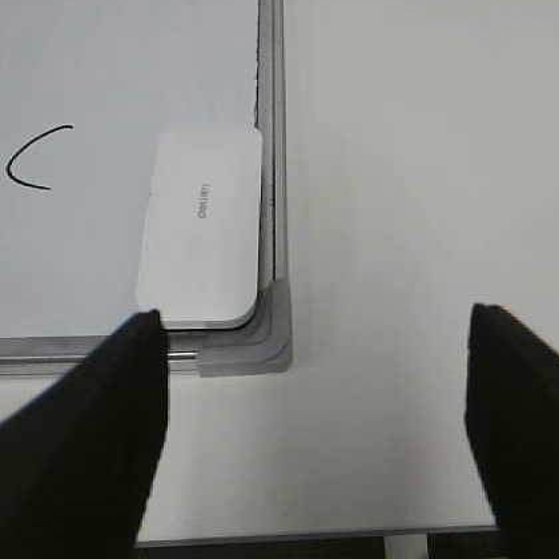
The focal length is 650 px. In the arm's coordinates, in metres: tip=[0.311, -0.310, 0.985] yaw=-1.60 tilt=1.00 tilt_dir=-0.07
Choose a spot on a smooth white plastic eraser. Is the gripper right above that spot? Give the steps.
Smooth white plastic eraser: at (204, 224)
Spot straight below the gripper: (287, 524)
Offset right in the image ≈ -0.046 m
Offset up in the image ≈ 0.145 m
Image right, in the arm's axes = (cos(yaw), sin(yaw)) = (cos(-1.60), sin(-1.60)) = (-0.029, -1.000)
Image up, in the arm's axes = (-sin(yaw), cos(yaw)) = (1.000, -0.029)
Move = offset right × image right + offset up × image up = -0.046 × (-0.029, -1.000) + 0.145 × (1.000, -0.029) = (0.146, 0.042) m
Goal = tip + move = (0.311, -0.310) + (0.146, 0.042) = (0.457, -0.268) m
Length of the move = √(0.146² + 0.042²) = 0.152 m
Lined up (within 0.02 m)? 0.152 ≥ 0.02, so no
